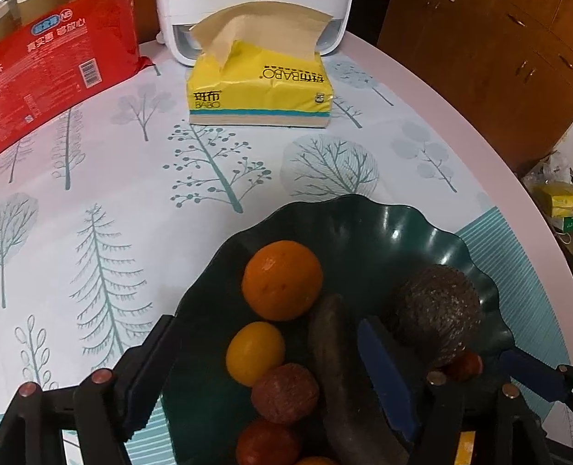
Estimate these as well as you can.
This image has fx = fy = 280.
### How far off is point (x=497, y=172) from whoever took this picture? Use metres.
0.296 metres.

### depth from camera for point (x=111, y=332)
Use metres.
Estimated at 0.153 metres.

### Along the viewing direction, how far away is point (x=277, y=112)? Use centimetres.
It's roughly 24.9 centimetres from the lens.

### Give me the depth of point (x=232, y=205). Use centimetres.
It's 21.3 centimetres away.

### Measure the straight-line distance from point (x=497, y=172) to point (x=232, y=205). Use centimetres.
Just about 34.1 centimetres.

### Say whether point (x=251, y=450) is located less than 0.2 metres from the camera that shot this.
yes

